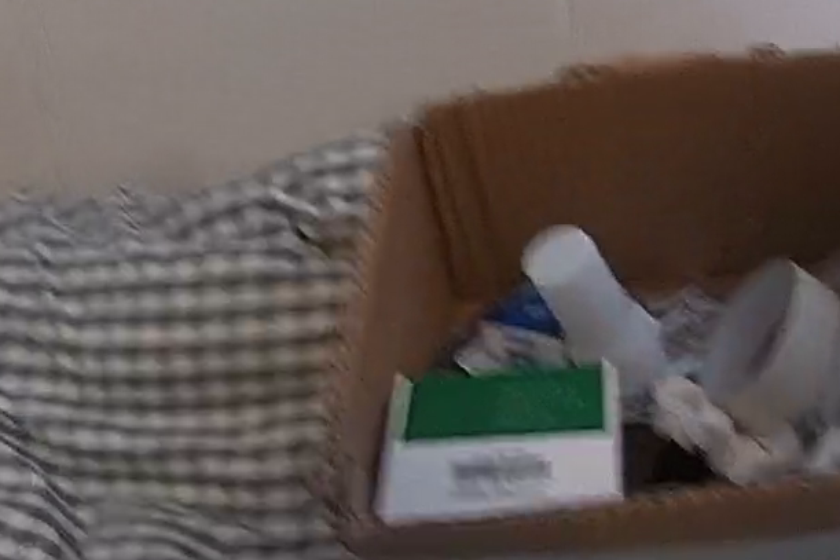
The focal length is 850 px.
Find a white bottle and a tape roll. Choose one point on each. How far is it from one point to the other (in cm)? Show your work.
White bottle: at (562, 263), depth ≈ 33.7 cm
Tape roll: at (769, 357), depth ≈ 33.2 cm
Difference in the image plane ≈ 9.6 cm
Depth difference = 33.7 − 33.2 = 0.5 cm
Total distance = √(difference in the image plane² + depth difference²) = √(9.6² + 0.5²) = 9.6 cm
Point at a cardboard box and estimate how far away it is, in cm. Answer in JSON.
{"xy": [700, 169], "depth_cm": 39.5}
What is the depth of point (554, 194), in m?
0.415
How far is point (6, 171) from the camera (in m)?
0.564
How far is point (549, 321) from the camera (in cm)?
40.3
